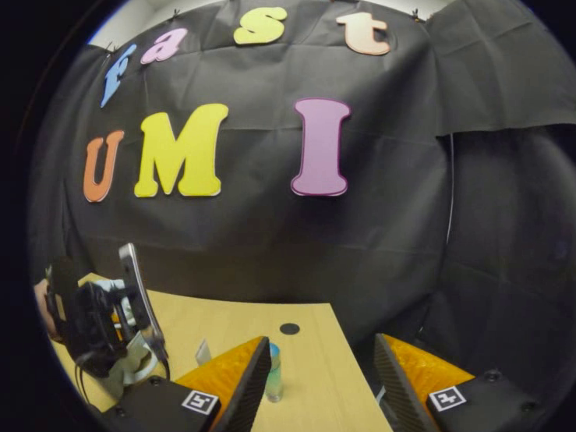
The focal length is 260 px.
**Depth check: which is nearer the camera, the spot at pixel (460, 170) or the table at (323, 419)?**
table at (323, 419)

